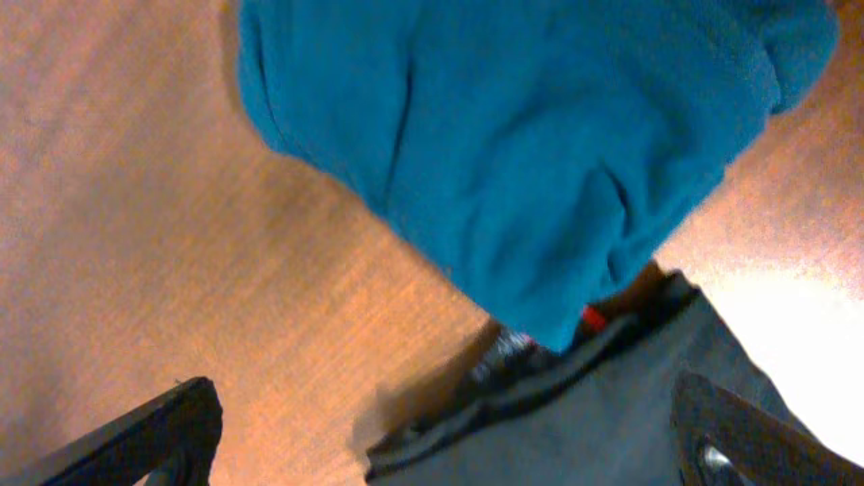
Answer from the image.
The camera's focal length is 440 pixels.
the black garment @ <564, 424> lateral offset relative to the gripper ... Right by 2.7 in
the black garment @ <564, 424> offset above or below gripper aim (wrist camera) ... Down by 4.2 in
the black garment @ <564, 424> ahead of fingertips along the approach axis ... 3.7 in
